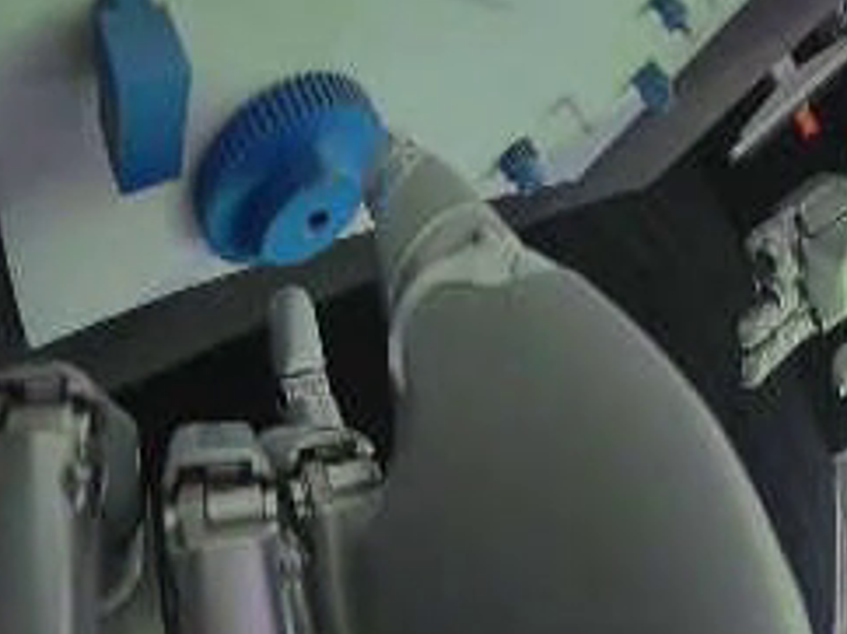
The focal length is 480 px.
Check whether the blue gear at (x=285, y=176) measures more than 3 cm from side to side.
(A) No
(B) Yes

(B) Yes

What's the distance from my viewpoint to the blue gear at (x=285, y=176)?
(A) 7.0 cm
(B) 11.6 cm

(B) 11.6 cm

